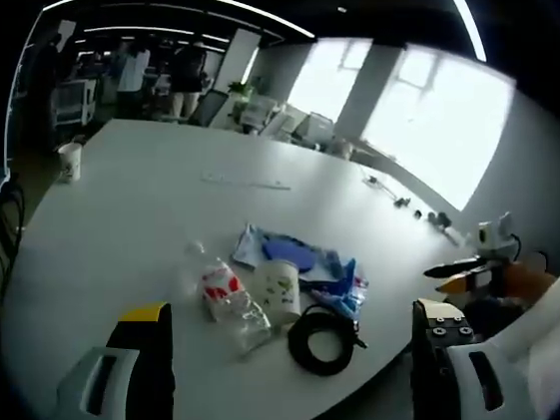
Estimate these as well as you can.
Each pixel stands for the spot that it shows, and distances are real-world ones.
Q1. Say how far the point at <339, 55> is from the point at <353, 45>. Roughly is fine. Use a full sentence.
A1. The real-world distance between the point at <339, 55> and the point at <353, 45> is approximately 1 foot.

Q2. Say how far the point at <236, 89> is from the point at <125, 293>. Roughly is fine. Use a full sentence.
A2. The real-world distance between the point at <236, 89> and the point at <125, 293> is approximately 12 feet.

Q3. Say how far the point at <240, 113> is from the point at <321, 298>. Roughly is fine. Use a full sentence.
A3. The real-world distance between the point at <240, 113> and the point at <321, 298> is approximately 11 feet.

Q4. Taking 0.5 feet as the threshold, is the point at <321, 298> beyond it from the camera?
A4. Yes

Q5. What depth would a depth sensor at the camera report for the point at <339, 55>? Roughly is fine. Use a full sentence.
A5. From where the picture was taken, the point at <339, 55> is about 10 feet away.

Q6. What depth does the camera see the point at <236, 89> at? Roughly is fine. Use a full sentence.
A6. The distance from the camera to the point at <236, 89> comes out to 10 feet.

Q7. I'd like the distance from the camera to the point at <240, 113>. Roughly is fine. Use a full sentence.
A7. The picture puts the point at <240, 113> at a depth of 10 feet.

